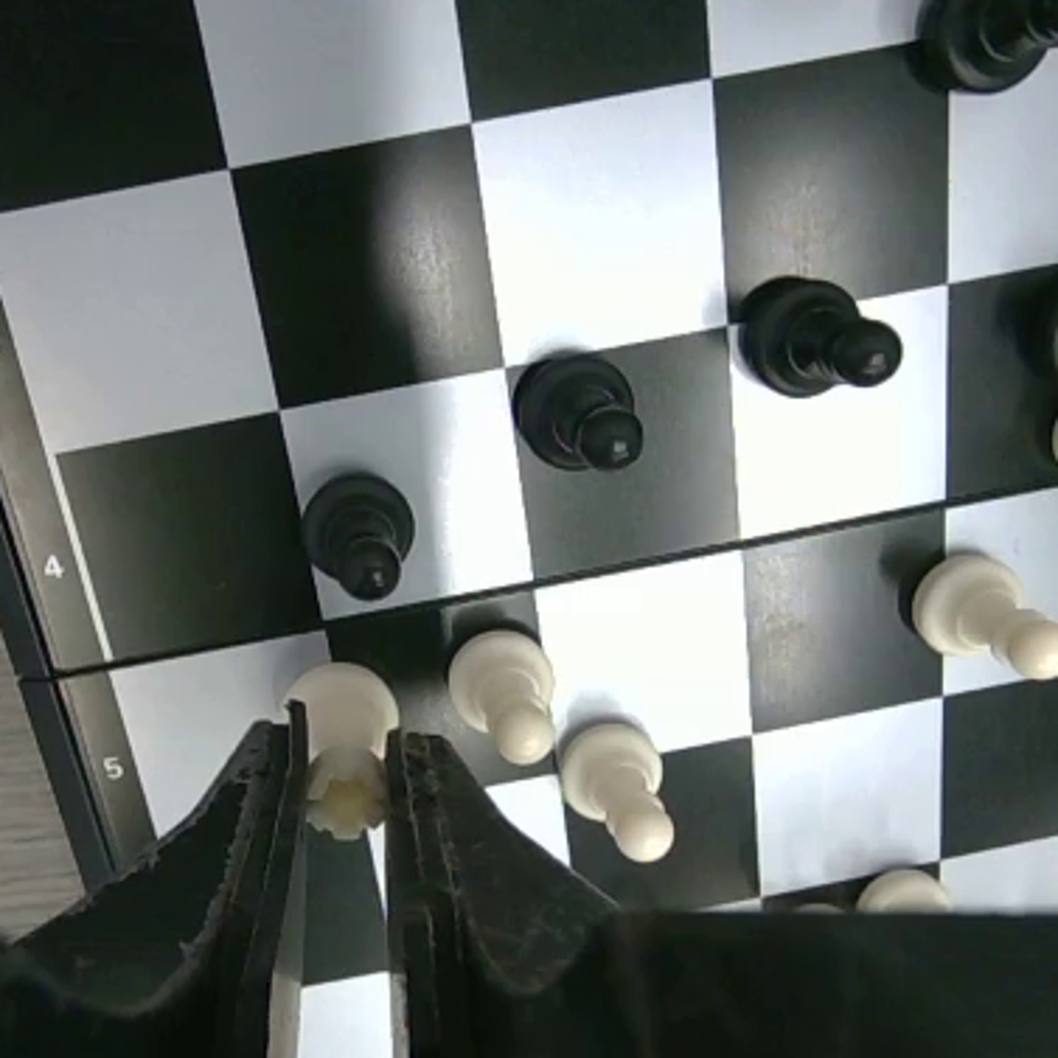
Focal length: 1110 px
(1) Which is the more compact object in reality, the small cream-white plastic pawn at (x=607, y=767) or the square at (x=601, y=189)?
(A) the small cream-white plastic pawn
(B) the square
Solution: (A) the small cream-white plastic pawn
(2) The small cream-white plastic pawn at (x=607, y=767) is the goal: which vertical direction on screen gets the square there?
(A) up
(B) down
Solution: (B) down
(3) In image coordinates, must the white pawn at (x=500, y=674) move up or down to reach the square?
(A) up
(B) down
Solution: (A) up
(4) Considering only width, is the white pawn at (x=500, y=674) too wide to pass between fingers opened to 3 centimeters?
(A) Yes
(B) No
Solution: (B) No
